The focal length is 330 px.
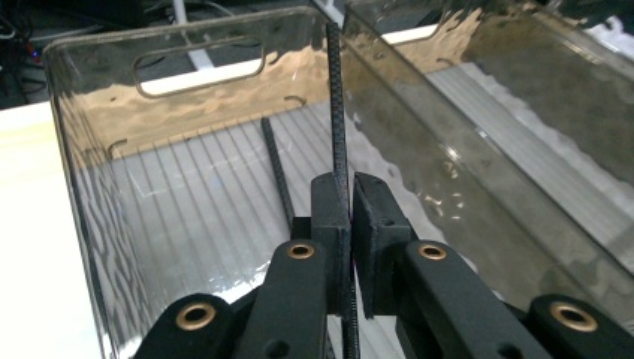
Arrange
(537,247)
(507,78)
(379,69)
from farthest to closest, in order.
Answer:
(507,78), (379,69), (537,247)

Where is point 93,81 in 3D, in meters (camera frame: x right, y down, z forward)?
(-0.126, -0.055, 0.182)

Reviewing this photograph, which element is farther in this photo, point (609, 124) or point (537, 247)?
point (609, 124)

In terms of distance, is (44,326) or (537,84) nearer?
(44,326)

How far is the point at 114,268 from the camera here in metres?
0.126

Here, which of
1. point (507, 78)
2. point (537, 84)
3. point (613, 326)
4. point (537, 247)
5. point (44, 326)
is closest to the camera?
point (613, 326)

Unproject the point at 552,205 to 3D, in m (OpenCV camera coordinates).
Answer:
(0.106, 0.012, 0.145)

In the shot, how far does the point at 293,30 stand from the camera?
8.75 inches

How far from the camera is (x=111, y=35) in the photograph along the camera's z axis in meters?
0.171

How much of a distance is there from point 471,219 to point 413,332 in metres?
0.105

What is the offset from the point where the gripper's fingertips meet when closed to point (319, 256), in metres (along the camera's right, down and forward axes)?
(-0.009, 0.009, -0.044)

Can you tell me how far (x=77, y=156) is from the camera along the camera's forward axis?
136mm

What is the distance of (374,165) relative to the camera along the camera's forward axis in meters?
0.214

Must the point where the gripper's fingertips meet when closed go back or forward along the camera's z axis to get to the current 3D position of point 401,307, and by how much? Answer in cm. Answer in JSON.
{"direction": "back", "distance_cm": 3.7}

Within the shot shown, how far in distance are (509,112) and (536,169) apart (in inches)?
2.62

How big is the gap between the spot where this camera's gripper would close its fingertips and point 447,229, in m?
0.088

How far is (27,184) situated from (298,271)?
0.223 m

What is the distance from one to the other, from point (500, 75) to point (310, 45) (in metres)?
0.191

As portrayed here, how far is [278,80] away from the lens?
247mm

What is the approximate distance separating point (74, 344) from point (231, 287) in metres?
0.076

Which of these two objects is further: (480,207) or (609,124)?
(609,124)

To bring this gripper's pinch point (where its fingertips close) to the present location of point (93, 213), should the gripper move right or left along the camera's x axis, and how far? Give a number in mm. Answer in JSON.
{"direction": "left", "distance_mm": 97}

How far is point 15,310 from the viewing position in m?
0.161

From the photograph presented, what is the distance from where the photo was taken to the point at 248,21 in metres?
0.202

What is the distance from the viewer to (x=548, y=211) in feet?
0.484

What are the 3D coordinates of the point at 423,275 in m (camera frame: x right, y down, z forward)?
(0.021, 0.019, 0.064)

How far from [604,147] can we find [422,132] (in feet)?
0.621
